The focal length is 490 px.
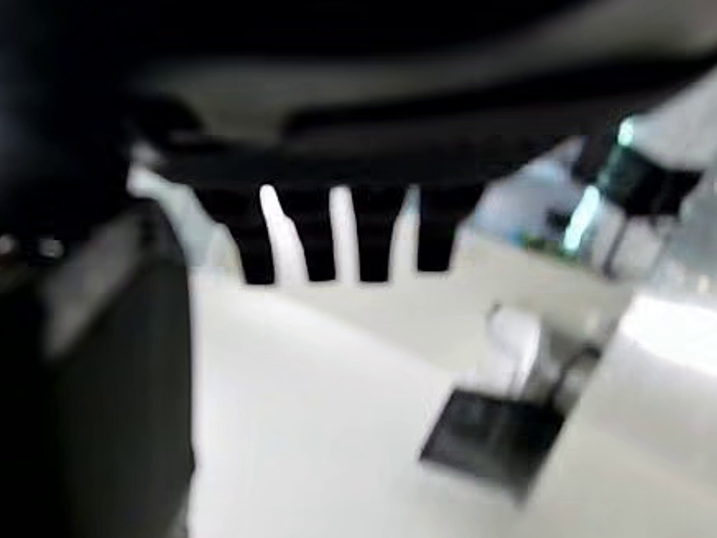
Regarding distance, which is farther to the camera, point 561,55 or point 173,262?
point 173,262

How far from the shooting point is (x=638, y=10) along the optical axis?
51 mm

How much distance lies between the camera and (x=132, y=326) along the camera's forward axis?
6.6 cm

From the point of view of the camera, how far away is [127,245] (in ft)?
0.212

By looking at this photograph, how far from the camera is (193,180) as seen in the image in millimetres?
75

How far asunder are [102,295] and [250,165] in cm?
2.7

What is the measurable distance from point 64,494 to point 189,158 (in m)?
0.044

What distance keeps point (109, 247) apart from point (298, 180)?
30mm

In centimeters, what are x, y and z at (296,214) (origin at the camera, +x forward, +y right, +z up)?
(11.5, -1.4, 1.3)

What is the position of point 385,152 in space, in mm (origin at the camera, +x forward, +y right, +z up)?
(70, 4, 16)

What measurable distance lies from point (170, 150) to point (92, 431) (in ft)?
0.119

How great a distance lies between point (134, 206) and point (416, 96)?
3.9 centimetres

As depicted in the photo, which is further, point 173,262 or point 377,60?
point 173,262

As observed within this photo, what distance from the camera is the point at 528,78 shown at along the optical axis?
56mm

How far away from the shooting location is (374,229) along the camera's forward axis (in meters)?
0.123

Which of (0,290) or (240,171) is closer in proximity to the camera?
(0,290)

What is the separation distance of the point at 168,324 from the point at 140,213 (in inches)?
0.67

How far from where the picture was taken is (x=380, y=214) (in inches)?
4.64

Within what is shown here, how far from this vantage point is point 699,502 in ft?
0.991

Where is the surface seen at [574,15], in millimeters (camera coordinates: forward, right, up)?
(50, 22, 25)

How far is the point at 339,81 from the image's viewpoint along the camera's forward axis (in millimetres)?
55
